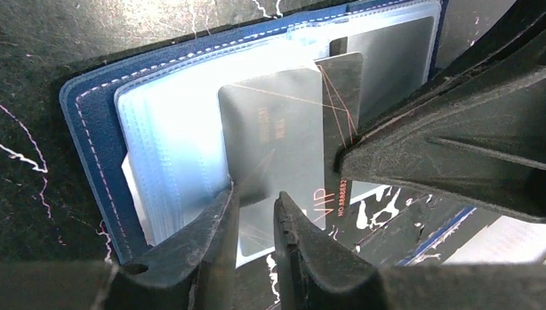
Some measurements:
What's the length of the vector from the silvery-grey credit card @ column 276, row 132 to the point at column 528, row 132? A rough figure will do.
=> Approximately 4 inches.
Tell me how far into the scene the point at column 340, row 63 sits, measured from the camera. A rough figure will do.
=> I'd estimate 6 inches.
How much distance separates the camera from the silvery-grey credit card @ column 276, row 132? A rough figure will do.
=> The silvery-grey credit card @ column 276, row 132 sits about 6 inches away.
Give me the depth of the point at column 442, row 202. A rough figure will do.
=> 12 inches from the camera.
Tell me how far into the scene the point at column 273, row 168 sits, measured from the camera. A rough figure will do.
=> I'd say 6 inches.
